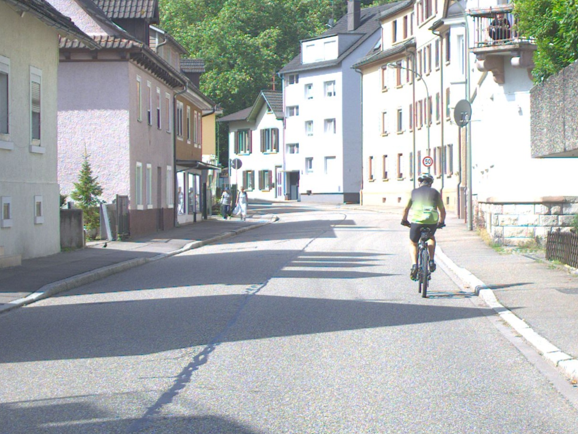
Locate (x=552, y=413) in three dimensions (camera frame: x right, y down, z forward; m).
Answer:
(1.83, 1.35, 11.27)

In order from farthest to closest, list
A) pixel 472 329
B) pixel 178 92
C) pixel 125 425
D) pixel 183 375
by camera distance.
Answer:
pixel 178 92
pixel 472 329
pixel 183 375
pixel 125 425

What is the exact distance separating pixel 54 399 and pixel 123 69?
3735 centimetres

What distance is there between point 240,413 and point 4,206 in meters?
21.2

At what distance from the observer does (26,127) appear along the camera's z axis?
33.7 metres

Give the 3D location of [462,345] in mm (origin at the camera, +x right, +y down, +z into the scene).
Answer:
(1700, 1258, 16002)

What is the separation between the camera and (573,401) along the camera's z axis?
39.1 feet

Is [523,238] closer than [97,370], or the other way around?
[97,370]

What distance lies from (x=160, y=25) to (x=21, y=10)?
85.9ft

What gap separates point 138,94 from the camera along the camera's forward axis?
1924 inches

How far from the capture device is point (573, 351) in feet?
49.6

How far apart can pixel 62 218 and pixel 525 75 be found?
37.8 ft

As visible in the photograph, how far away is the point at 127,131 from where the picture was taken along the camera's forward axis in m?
48.9

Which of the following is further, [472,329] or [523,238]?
[523,238]

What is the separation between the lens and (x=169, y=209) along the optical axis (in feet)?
180

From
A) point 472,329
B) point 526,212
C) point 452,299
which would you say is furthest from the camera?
point 526,212

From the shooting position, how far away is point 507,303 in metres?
21.5

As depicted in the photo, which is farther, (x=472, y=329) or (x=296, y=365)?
(x=472, y=329)

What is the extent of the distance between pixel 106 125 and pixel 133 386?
36642mm

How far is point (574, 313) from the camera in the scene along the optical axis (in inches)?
763

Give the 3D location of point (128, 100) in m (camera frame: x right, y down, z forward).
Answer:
(-4.79, -3.46, 48.88)

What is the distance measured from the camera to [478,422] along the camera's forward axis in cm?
1071

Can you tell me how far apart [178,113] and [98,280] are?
29226 mm
